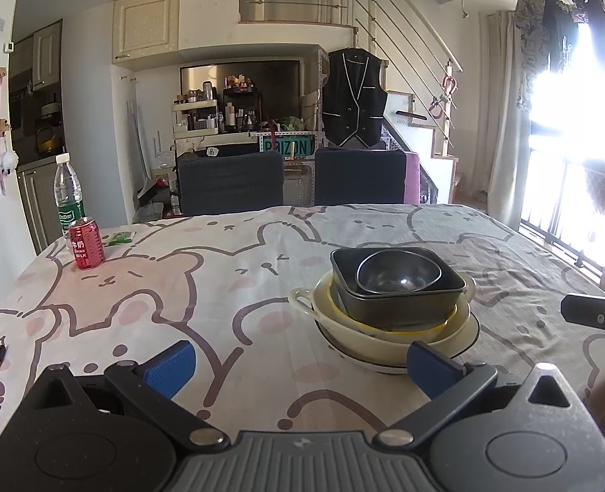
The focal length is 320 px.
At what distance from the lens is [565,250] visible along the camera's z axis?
2.12 metres

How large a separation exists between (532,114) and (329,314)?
3196mm

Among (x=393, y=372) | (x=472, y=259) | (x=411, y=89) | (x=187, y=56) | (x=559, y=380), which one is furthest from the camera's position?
(x=411, y=89)

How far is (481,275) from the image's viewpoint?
513 mm

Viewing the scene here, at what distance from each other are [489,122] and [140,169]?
3355 millimetres

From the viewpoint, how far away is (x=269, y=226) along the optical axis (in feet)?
2.36

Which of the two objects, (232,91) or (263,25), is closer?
(263,25)

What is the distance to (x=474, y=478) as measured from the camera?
0.04 metres

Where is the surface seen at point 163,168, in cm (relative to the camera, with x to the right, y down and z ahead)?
(-112.7, -64.7, 240.4)

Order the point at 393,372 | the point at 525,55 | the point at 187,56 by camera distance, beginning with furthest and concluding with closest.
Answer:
1. the point at 187,56
2. the point at 525,55
3. the point at 393,372

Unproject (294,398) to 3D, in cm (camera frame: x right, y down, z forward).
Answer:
(-0.8, 14.9, 29.2)

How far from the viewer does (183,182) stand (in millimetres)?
1090

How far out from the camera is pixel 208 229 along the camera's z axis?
2.357 ft

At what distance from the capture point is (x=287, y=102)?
8.210ft

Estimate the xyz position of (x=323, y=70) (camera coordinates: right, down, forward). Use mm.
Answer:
(144, -1235, 2014)

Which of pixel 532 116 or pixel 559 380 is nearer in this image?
pixel 559 380

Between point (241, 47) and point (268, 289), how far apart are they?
2.08 metres

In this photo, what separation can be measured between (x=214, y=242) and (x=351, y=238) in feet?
0.93

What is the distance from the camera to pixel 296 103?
2522 mm

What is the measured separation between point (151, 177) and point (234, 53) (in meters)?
1.25

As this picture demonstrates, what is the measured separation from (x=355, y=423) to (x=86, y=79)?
8.227ft

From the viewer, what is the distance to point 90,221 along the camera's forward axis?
20.93 inches

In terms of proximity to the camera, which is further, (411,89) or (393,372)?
(411,89)
